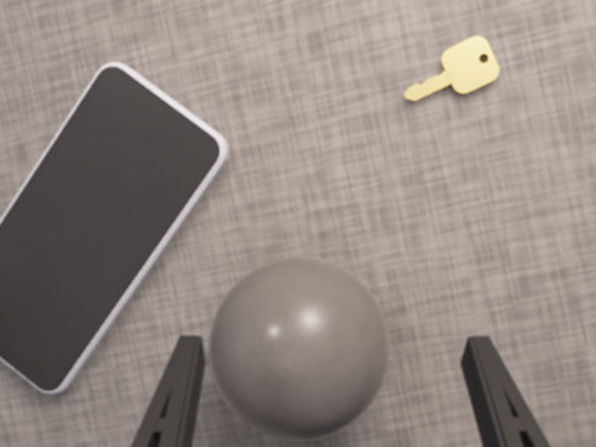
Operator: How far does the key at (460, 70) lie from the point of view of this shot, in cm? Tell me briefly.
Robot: The camera is separated from the key at (460, 70) by 22 centimeters.
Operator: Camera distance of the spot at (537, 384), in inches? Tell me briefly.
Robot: Along the camera's viewing axis, the spot at (537, 384) is 9 inches out.
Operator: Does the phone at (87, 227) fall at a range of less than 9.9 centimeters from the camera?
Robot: No.
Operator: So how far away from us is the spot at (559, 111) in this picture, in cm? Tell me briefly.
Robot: The spot at (559, 111) is at a depth of 22 centimeters.
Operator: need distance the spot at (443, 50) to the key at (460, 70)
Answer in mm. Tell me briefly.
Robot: distance from the spot at (443, 50) to the key at (460, 70) is roughly 12 millimeters
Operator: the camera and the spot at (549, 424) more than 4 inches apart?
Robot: Yes.
